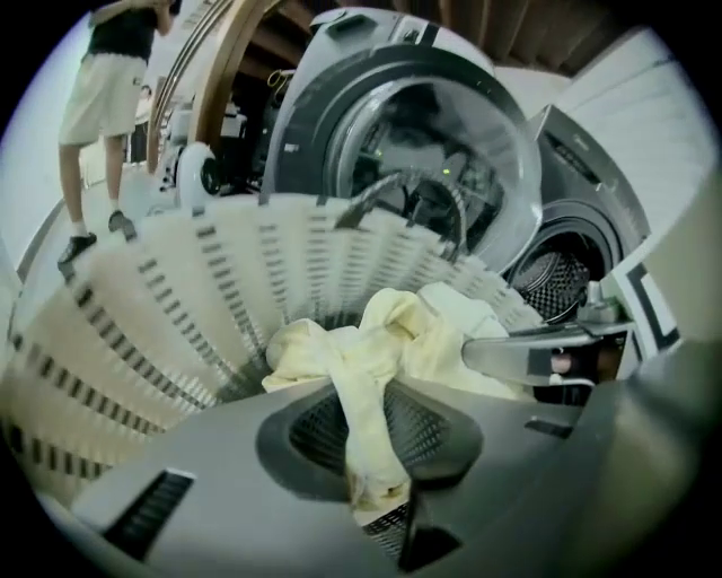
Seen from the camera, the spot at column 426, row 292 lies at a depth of 18.0 centimetres.
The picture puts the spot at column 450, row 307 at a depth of 16.7 centimetres.
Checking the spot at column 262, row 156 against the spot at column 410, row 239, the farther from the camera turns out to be the spot at column 262, row 156.
